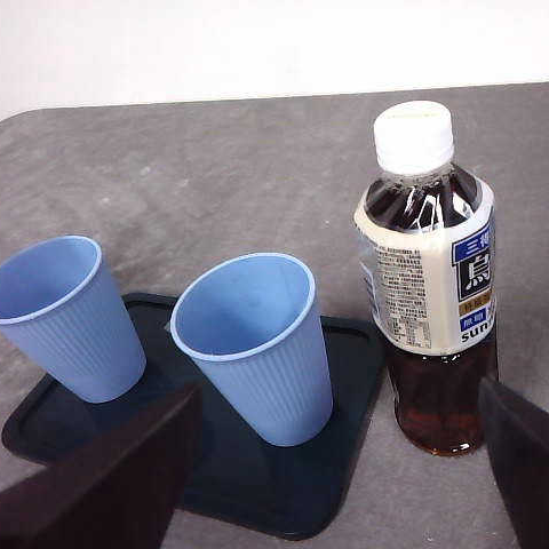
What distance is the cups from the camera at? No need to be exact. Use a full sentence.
The range from the camera to the cups is 32 cm.
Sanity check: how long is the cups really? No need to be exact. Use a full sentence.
Taking its longest dimension, the cups measures about 12 cm.
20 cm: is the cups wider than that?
No.
